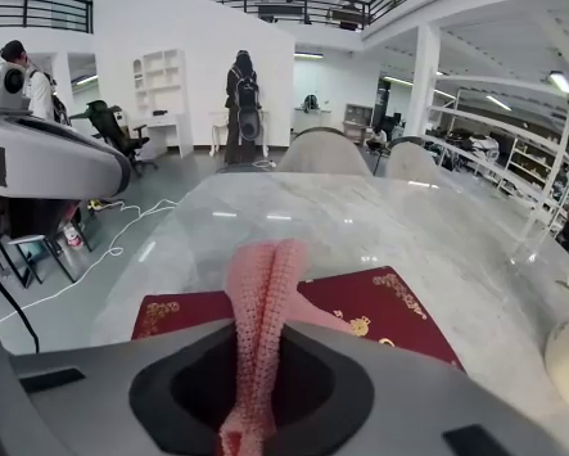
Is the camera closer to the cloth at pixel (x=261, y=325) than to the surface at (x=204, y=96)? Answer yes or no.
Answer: Yes
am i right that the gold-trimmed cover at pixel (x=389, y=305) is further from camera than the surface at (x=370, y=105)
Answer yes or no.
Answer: No
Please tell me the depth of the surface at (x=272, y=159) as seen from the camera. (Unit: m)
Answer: Roughly 3.004 m.
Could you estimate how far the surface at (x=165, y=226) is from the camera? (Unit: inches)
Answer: Roughly 10.6 in.
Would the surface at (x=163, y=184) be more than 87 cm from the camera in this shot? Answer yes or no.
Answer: Yes
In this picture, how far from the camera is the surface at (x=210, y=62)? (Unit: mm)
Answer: Its depth is about 2444 mm.
